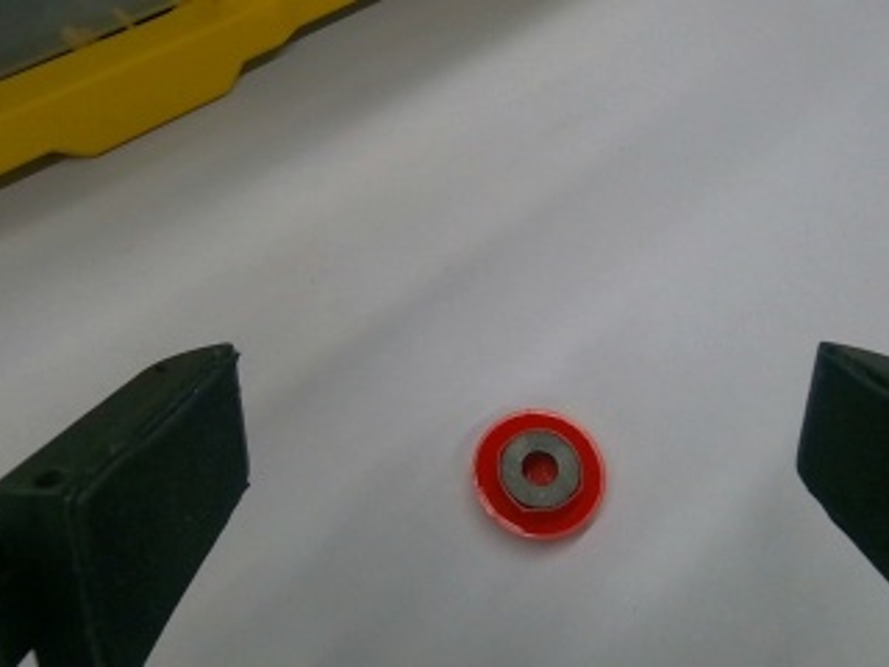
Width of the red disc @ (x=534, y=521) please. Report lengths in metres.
approximately 0.03 m
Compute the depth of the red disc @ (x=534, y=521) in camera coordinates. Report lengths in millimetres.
approximately 130 mm
